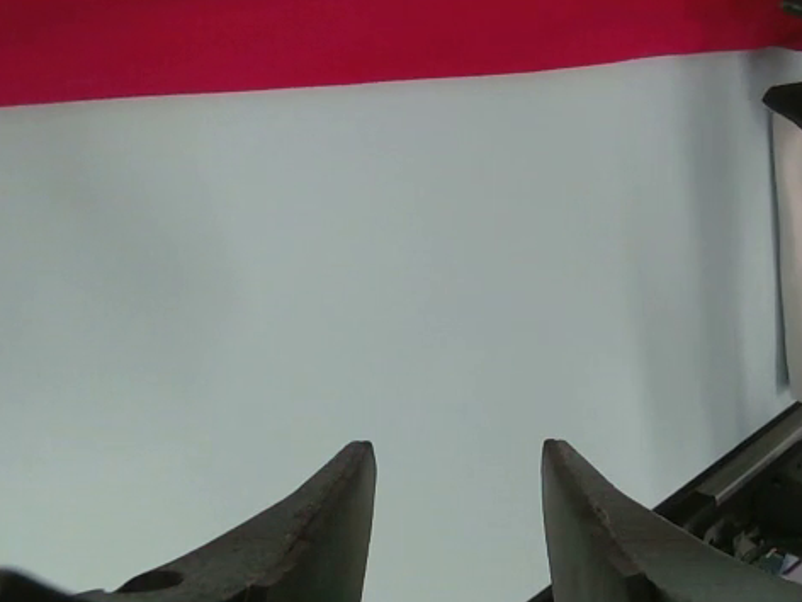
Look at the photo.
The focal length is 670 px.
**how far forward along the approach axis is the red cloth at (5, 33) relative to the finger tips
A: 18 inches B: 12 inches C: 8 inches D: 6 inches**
D

